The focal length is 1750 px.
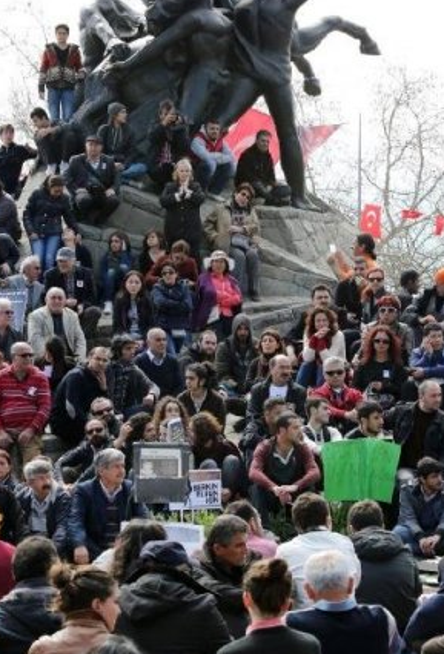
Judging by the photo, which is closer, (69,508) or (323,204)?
(69,508)

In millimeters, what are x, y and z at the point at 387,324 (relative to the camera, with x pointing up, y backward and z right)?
(22, -16948, 1612)

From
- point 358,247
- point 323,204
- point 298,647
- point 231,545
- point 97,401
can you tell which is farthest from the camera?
point 323,204

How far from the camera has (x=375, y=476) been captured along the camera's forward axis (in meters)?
13.7

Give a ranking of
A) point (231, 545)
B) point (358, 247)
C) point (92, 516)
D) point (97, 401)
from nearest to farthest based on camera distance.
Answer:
1. point (231, 545)
2. point (92, 516)
3. point (97, 401)
4. point (358, 247)

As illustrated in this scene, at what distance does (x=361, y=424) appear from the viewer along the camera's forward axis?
14.3 meters

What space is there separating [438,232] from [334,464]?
3052 centimetres

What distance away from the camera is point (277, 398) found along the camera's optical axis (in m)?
15.1

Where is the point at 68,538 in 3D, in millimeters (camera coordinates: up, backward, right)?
(-1449, -12009, -1053)

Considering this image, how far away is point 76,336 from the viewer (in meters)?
17.5

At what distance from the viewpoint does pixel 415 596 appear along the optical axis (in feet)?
33.5

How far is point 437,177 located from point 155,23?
3072 cm

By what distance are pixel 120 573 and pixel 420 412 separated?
273 inches

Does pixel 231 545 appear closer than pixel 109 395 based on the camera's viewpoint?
Yes

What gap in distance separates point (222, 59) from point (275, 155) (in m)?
4.64

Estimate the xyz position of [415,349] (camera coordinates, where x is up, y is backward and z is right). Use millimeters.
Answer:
(-224, -17562, 1950)

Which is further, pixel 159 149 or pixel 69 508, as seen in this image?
pixel 159 149

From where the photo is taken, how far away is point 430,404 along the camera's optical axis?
1488 cm

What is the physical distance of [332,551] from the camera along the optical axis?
24.6ft

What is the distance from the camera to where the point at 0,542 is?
9569 mm

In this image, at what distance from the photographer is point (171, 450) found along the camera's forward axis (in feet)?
40.4

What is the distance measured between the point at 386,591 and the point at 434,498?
3218 millimetres

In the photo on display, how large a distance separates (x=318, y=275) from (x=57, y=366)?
280 inches
